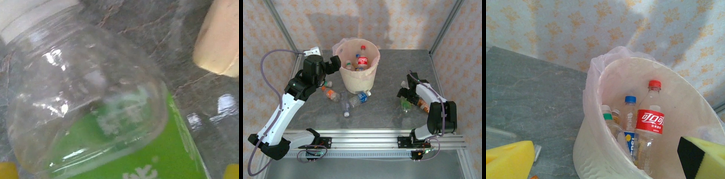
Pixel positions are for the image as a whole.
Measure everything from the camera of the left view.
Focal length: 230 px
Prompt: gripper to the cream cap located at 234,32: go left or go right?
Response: Right.

